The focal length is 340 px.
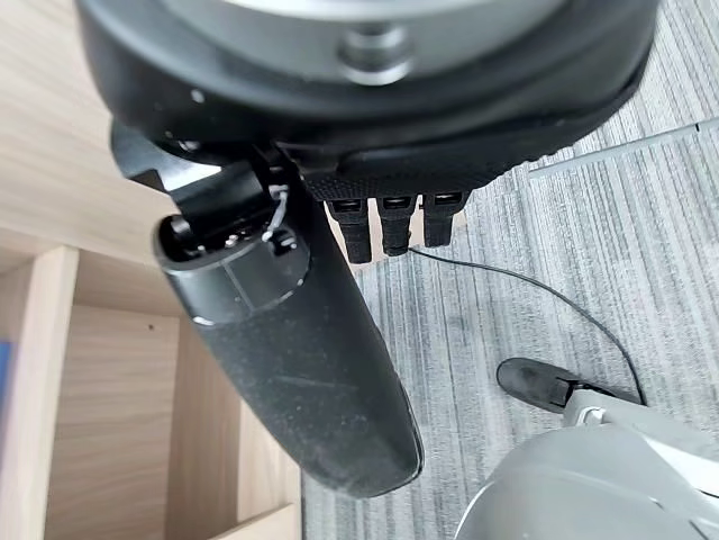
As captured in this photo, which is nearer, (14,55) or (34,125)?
(14,55)

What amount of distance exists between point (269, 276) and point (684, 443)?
31.9 cm

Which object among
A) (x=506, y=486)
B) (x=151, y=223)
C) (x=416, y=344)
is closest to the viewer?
(x=506, y=486)

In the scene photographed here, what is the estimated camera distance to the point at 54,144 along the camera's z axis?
26.0 centimetres

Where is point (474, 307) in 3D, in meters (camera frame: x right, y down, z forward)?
(0.211, 0.048, 0.613)

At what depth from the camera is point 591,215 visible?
1.817 ft

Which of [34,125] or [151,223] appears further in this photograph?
[151,223]

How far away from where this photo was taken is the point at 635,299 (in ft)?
1.655

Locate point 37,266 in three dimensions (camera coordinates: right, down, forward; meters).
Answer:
(-0.376, -0.017, 0.397)

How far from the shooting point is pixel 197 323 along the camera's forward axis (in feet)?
0.209

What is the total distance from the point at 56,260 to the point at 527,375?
0.637m

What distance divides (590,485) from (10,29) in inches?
15.03

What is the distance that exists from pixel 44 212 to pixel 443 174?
41.4 cm

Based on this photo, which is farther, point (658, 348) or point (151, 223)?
point (658, 348)

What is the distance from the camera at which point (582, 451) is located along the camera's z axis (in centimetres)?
17.4

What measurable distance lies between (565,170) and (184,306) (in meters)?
0.682

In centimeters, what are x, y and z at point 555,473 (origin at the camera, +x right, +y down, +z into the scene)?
(9.3, 9.1, 16.0)

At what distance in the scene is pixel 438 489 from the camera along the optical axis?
58.0 cm

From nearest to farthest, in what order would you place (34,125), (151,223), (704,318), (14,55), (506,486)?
(506,486), (14,55), (34,125), (151,223), (704,318)

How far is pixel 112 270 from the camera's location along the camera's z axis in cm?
44.8

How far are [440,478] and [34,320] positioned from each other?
2.053 ft

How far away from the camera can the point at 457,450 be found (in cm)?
57.8

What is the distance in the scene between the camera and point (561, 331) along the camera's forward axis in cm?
54.1
